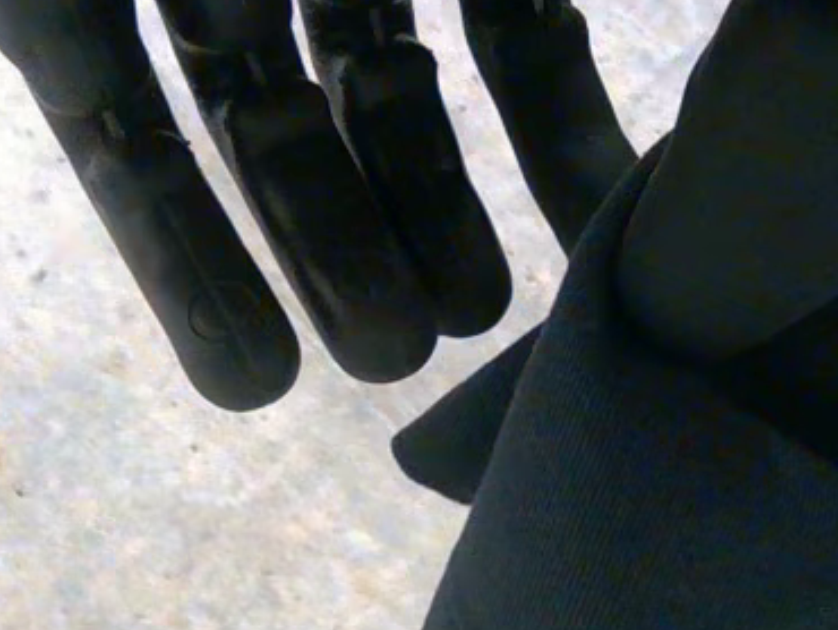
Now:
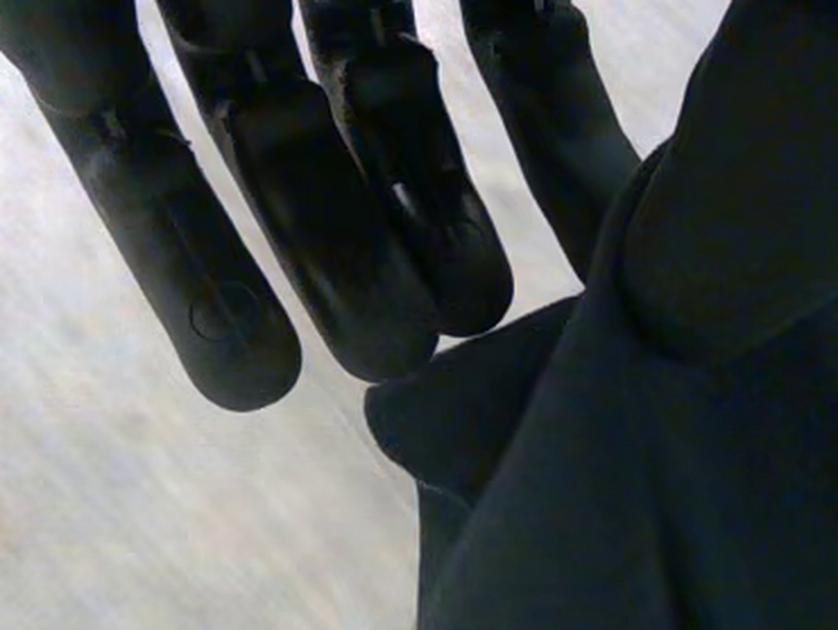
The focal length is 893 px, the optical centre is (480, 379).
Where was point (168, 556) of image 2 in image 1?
[166, 485]
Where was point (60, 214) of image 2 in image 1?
[17, 167]
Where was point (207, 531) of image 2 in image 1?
[199, 459]
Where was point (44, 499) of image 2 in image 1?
[42, 444]
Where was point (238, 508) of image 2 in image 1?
[226, 436]
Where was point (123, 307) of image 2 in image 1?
[92, 254]
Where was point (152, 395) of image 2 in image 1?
[132, 337]
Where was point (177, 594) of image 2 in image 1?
[179, 519]
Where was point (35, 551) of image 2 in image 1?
[40, 493]
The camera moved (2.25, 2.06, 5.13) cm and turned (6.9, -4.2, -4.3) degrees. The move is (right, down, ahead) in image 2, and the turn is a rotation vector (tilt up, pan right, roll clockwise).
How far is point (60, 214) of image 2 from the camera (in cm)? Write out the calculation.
Match in image 1: (17, 167)
Lens distortion: small
With the camera's turn undone = (17, 167) rotated by (-6.9, 4.2, 4.3) degrees = (118, 253)
Disparity in x = 118 - 60 = 58 px
Pixels from centre = 118 - 480 = -362 px
Depth = (focal length * move right - pixels from centre * move ahead) / disparity = (893 * 2.25 - (-362) * 5.13) / 58 = (2009.25 - (-1857.06)) / 58 = 3866.31 / 58 = 66.7 cm
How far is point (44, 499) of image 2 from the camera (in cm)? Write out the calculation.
Match in image 1: (42, 444)
Lens distortion: small
With the camera's turn undone = (42, 444) rotated by (-6.9, 4.2, 4.3) degrees = (108, 519)
Disparity in x = 108 - 44 = 64 px
Pixels from centre = 108 - 480 = -372 px
Depth = (focal length * move right - pixels from centre * move ahead) / disparity = (893 * 2.25 - (-372) * 5.13) / 64 = (2009.25 - (-1908.36)) / 64 = 3917.61 / 64 = 61.2 cm
